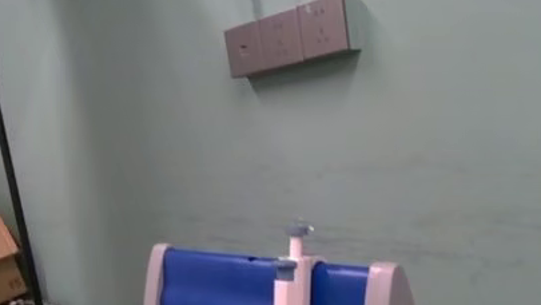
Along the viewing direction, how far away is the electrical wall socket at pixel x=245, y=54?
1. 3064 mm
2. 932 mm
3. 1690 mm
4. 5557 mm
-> 2
